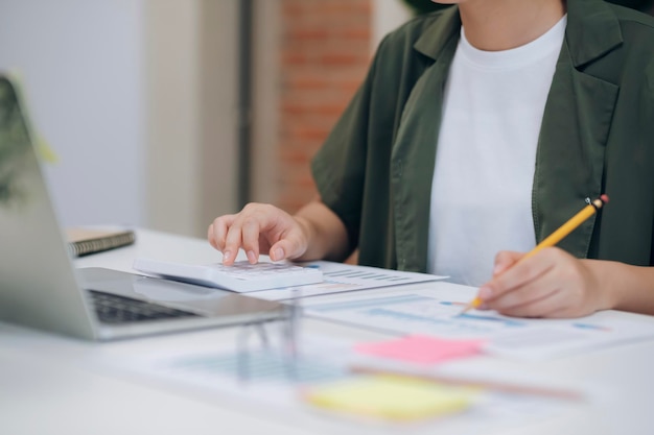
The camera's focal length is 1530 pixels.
I'd like the real length of the pink sticky note located at (421,348), please.
A. 14.8 cm
B. 8.5 cm
C. 25.9 cm
B. 8.5 cm
Find the distance between the yellow pencil and the camera.
A. 545.6 cm
B. 125.0 cm
C. 261.1 cm
D. 59.8 cm
B. 125.0 cm
Who's closer to the camera, the pink sticky note located at (421,348) or the yellow sticky note located at (391,396)?
A. the pink sticky note
B. the yellow sticky note
B. the yellow sticky note
how far is the pink sticky note located at (421,348) from the yellow pencil located at (557,236) in real life
A. 39.9 cm
B. 26.3 cm
C. 91.5 cm
D. 60.4 cm
B. 26.3 cm
